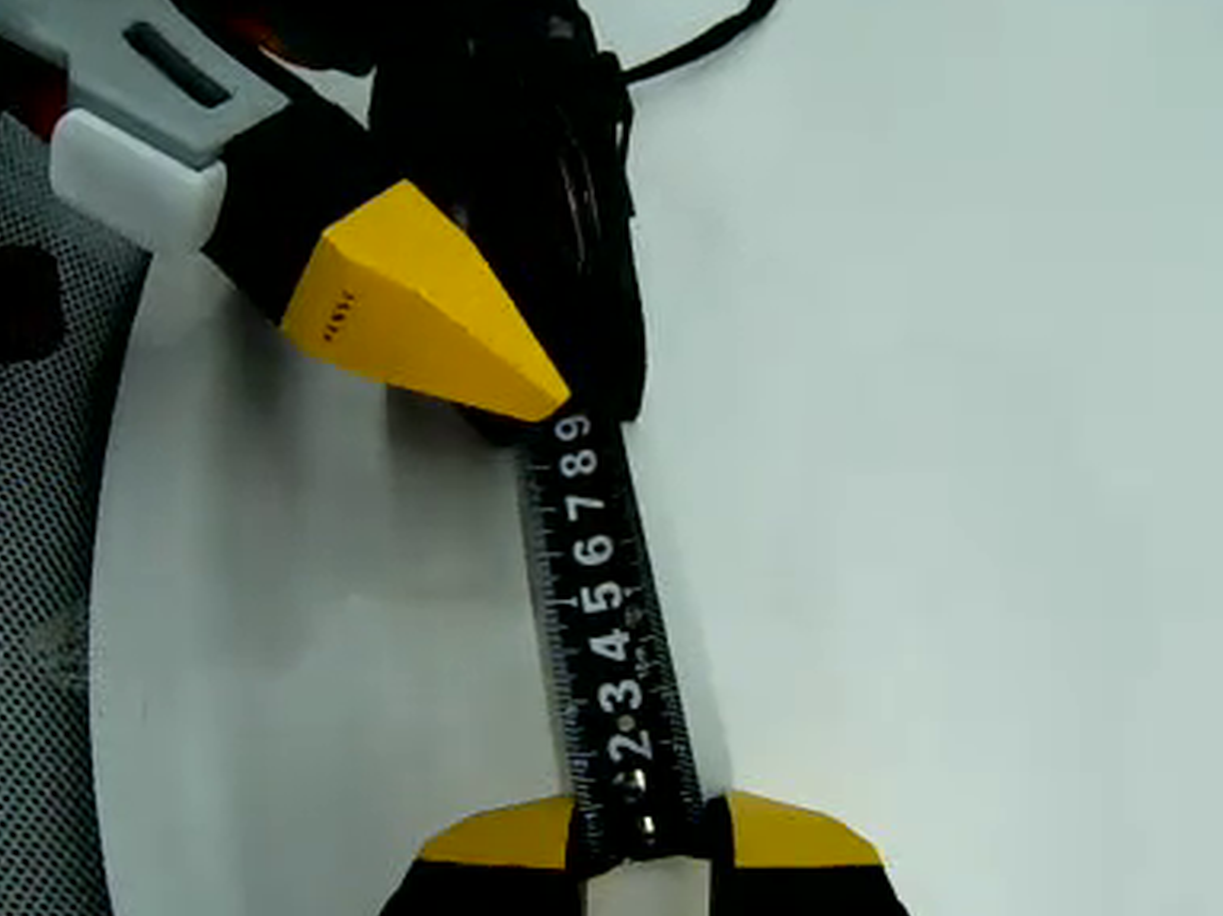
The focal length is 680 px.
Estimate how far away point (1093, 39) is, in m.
0.22
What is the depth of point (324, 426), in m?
0.17
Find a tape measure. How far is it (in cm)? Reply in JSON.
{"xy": [624, 735], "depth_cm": 11.1}
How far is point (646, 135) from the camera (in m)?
0.20
